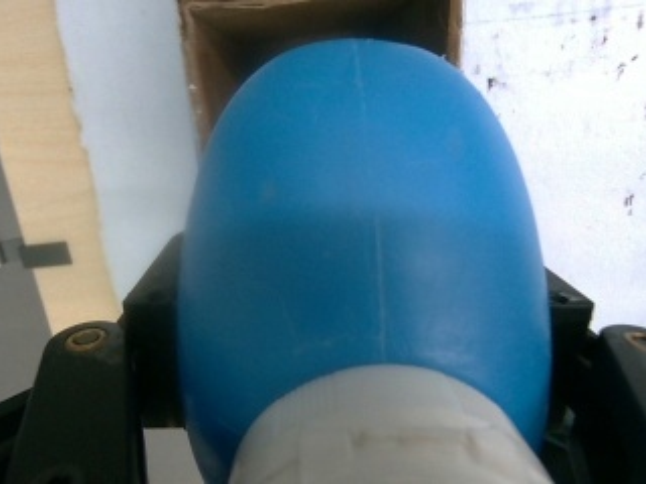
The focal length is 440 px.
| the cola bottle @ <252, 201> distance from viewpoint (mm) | not found |
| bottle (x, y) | <358, 230> |
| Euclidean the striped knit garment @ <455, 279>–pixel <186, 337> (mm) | not in view |
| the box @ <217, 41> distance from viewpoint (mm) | 191 |
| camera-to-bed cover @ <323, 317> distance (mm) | not found |
